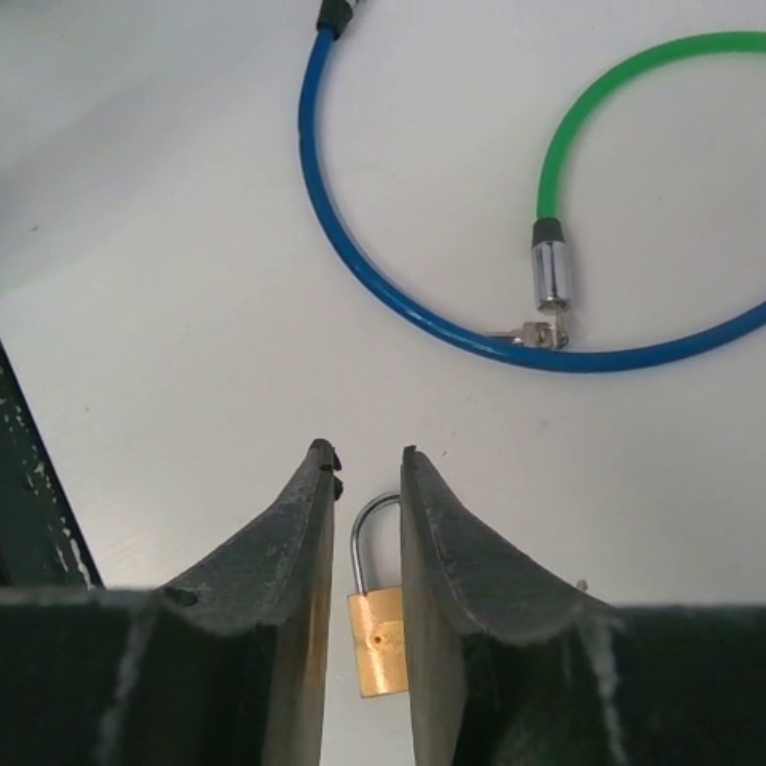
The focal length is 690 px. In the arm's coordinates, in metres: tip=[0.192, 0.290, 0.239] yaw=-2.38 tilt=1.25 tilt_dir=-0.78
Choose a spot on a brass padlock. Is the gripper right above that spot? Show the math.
Brass padlock: at (372, 605)
Going straight down, the gripper lands at: (414, 568)
Offset right in the image ≈ -0.021 m
Offset up in the image ≈ -0.020 m
Image right, in the arm's axes = (cos(yaw), sin(yaw)) = (cos(-2.38), sin(-2.38)) = (-0.724, -0.690)
Image up, in the arm's axes = (-sin(yaw), cos(yaw)) = (0.690, -0.724)
Move = offset right · image right + offset up · image up = -0.021 · (-0.724, -0.690) + (-0.020) · (0.690, -0.724) = (0.001, 0.029) m
Goal = tip + move = (0.192, 0.290) + (0.001, 0.029) = (0.193, 0.319) m
Length of the move = √(0.001² + 0.029²) = 0.029 m
Lined up (within 0.02 m)? 0.029 ≥ 0.02, so no
